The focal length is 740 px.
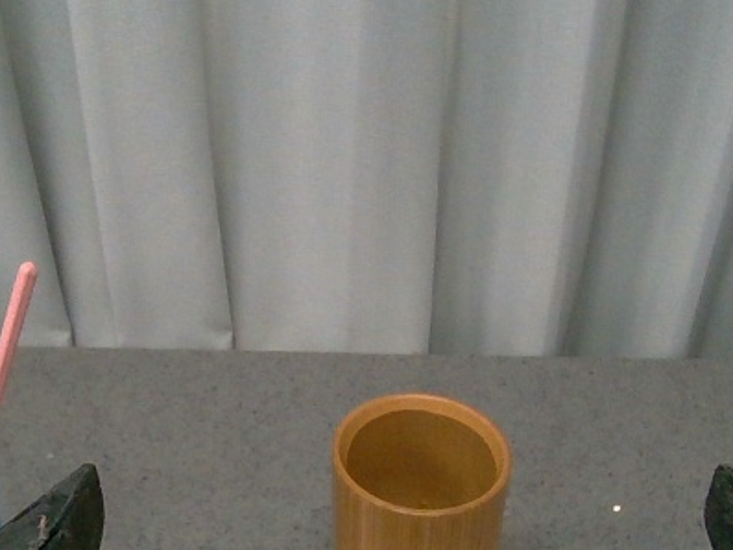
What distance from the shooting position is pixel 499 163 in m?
0.592

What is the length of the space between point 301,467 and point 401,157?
0.238m

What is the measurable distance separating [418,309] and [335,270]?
8.1cm

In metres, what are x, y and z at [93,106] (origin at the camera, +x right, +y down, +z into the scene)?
(-0.192, -0.119, 0.514)

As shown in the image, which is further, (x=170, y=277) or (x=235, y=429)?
(x=170, y=277)

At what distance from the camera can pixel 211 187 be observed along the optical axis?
1.870 ft

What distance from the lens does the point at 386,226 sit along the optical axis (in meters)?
0.579

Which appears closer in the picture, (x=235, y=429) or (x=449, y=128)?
(x=235, y=429)

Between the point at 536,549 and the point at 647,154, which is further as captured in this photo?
the point at 647,154

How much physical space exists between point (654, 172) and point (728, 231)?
3.89 inches

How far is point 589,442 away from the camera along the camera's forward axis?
53.8 centimetres

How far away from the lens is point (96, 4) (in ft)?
1.580

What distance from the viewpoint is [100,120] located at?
1.706 feet

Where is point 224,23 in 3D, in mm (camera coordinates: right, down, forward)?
(-103, -182, 537)

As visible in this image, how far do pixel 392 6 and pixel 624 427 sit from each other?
347 millimetres

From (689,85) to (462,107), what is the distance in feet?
0.551

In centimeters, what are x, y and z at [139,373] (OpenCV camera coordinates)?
(-18.8, 8.2, 59.5)

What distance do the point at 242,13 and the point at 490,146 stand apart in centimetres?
21.2

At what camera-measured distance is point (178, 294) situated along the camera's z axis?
604 millimetres

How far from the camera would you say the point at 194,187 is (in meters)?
0.560

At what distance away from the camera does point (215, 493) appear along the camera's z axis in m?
0.476

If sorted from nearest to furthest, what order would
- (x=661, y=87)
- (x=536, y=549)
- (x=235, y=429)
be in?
(x=536, y=549) → (x=235, y=429) → (x=661, y=87)

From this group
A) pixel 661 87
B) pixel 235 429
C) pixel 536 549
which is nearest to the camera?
pixel 536 549
